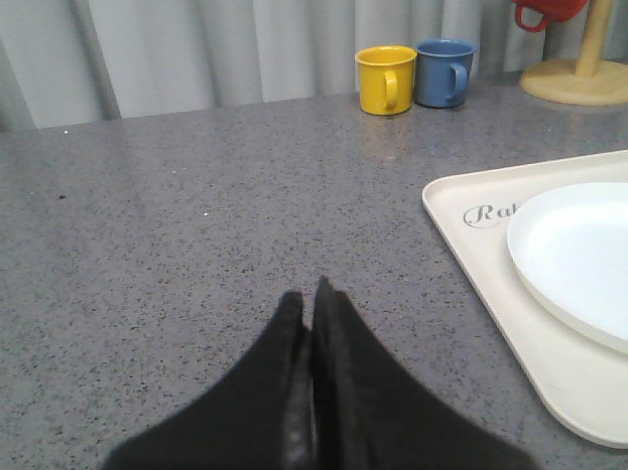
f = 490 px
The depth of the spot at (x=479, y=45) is 69 cm.
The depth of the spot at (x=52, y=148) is 62 cm.
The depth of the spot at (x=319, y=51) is 68 cm.
